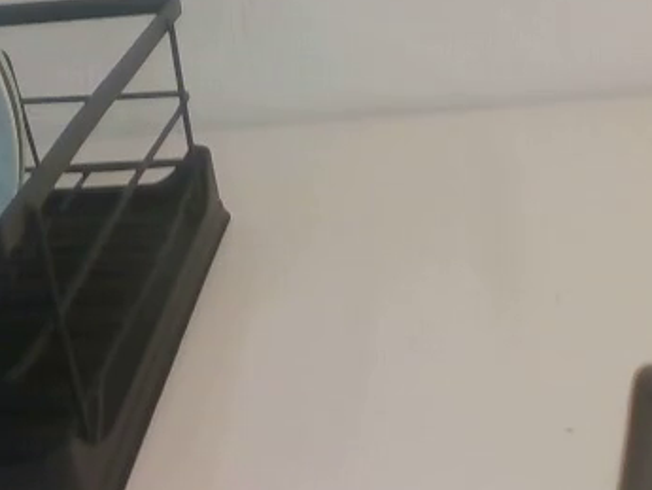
(1) From the camera's point of view, is the spot at pixel 611,154 or the spot at pixel 373,422 farther away?
A: the spot at pixel 611,154 B: the spot at pixel 373,422
Solution: A
(2) How much distance separates the camera from the rack at 116,386?
A: 17.7 inches B: 8.3 inches
Solution: A
(3) Pick the farther one: the spot at pixel 314,86 or the spot at pixel 407,235.
A: the spot at pixel 314,86 B: the spot at pixel 407,235
Solution: A
(4) Give me the range from the camera to the spot at pixel 320,322.
A: 21.1 inches B: 11.7 inches C: 6.5 inches
Solution: A
(5) What is the depth value of the spot at pixel 543,337?
A: 11.4 inches B: 19.8 inches C: 34.4 inches D: 59.8 inches
Solution: B
